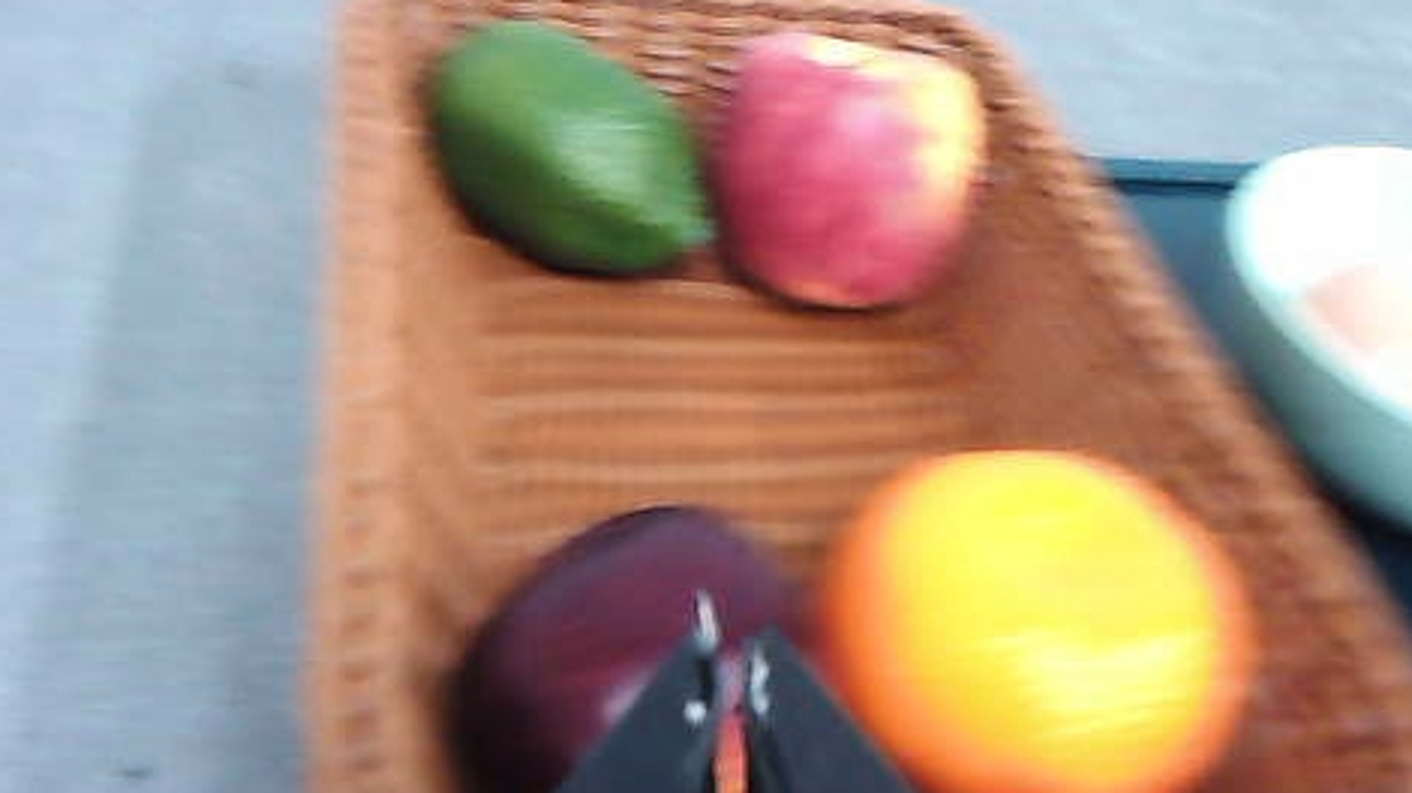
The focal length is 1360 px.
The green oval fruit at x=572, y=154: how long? about 8.4 centimeters
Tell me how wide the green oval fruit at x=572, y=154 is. about 5.7 centimeters
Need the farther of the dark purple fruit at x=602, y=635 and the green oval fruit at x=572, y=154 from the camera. the green oval fruit
